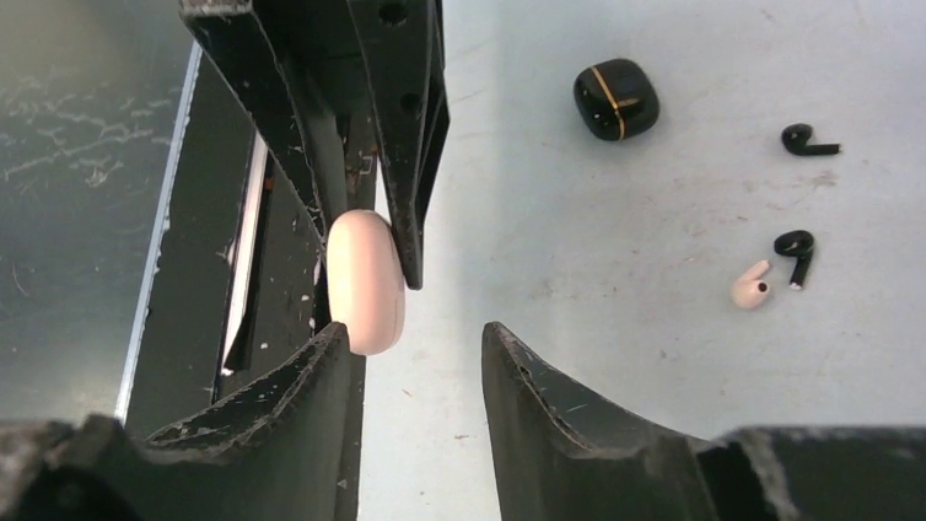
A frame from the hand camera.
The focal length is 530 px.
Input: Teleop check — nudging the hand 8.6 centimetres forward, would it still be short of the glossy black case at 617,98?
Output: Yes.
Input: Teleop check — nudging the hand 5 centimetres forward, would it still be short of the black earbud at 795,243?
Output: Yes.
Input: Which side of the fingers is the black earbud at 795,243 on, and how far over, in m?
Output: 0.205 metres to the right.
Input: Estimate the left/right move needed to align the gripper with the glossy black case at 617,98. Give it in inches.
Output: 4.8 inches to the right.
